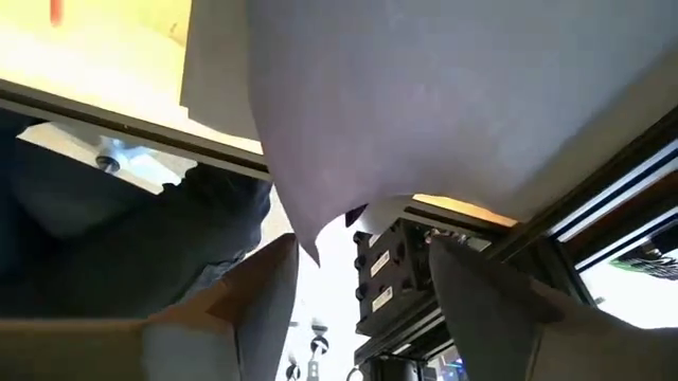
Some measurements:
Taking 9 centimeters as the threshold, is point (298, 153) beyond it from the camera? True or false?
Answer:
True
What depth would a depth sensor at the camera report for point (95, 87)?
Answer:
16.6 centimeters, roughly.
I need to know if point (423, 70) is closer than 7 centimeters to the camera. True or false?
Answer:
False
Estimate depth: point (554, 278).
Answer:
20.5 centimeters.
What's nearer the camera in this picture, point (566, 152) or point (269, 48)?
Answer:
point (269, 48)
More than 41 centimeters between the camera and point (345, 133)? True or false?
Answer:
False
